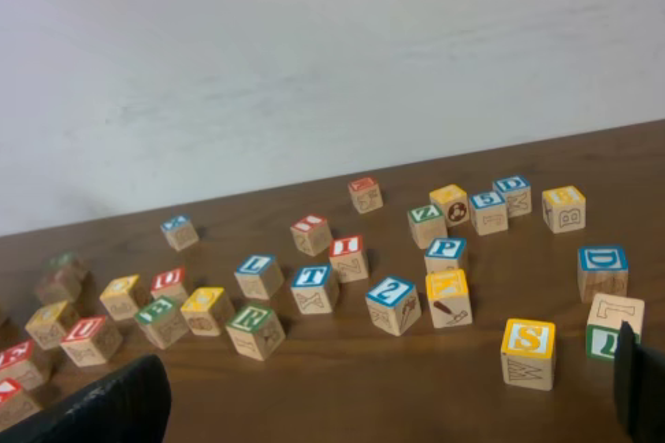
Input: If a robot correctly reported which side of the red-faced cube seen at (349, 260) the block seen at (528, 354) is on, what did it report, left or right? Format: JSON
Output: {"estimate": "right"}
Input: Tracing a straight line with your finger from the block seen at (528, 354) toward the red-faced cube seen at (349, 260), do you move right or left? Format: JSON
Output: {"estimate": "left"}
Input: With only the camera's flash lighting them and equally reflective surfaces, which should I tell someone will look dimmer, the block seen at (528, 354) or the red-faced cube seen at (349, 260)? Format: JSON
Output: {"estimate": "the red-faced cube"}
